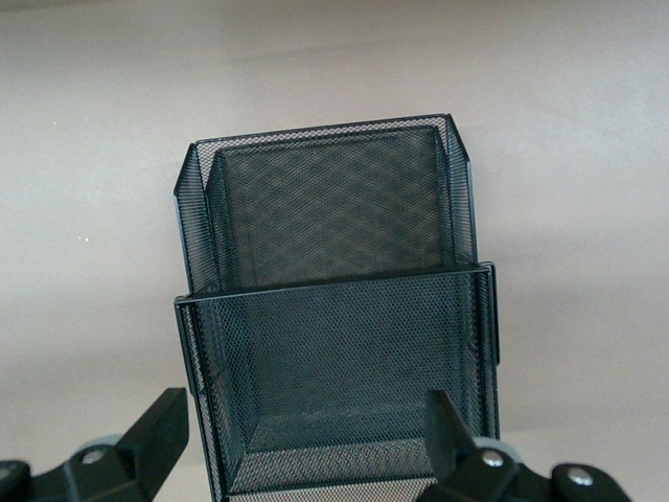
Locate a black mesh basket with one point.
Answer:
[325, 132]

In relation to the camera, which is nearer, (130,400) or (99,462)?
(99,462)

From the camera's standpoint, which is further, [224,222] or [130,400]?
[130,400]

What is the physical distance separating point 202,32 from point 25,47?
196mm

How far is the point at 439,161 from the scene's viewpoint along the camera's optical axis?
0.44m

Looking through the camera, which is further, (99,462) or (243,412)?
(243,412)

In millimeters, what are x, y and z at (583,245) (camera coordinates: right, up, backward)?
(279, 8, -454)

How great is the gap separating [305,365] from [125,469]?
0.37 metres

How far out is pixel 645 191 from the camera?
0.45 metres

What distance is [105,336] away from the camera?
18.96 inches

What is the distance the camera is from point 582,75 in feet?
1.41

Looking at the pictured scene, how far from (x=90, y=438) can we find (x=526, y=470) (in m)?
0.56

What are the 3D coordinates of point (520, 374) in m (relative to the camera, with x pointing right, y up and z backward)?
(0.216, -0.144, -0.475)

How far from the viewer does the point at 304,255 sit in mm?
461

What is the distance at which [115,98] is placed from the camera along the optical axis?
1.461 ft

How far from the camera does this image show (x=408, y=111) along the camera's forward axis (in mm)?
440

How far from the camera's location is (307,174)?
0.45 metres

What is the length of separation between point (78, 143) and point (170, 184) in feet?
0.37
